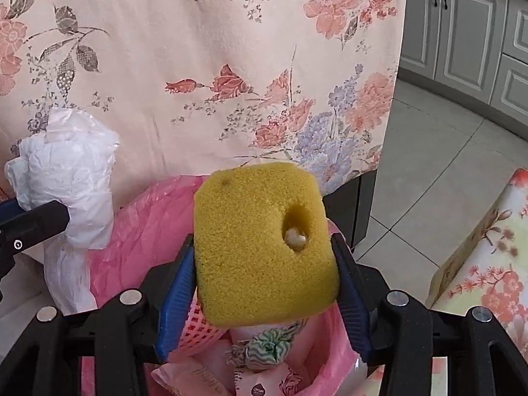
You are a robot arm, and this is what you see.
Would a robot that picked up the white plastic bag at (65, 163) and carried it to the yellow sponge at (254, 279) need to move it farther from the camera or closer to the camera?
Closer.
right or left: where does the yellow sponge at (254, 279) have to go to get to the white plastic bag at (65, 163)?
Left.
Is the width of the yellow sponge at (254, 279) too great for fingers that open to 9 cm?
Nope.
In the image, is the yellow sponge at (254, 279) down or up with respect to the white plastic bag at (65, 163)?
Down.
